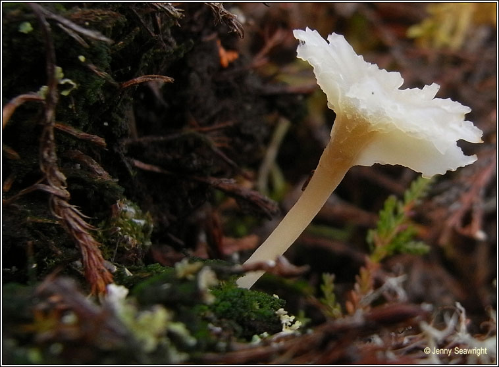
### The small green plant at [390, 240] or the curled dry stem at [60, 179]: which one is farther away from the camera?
Ranking the small green plant at [390, 240] and the curled dry stem at [60, 179] by depth, the farther comes out as the small green plant.

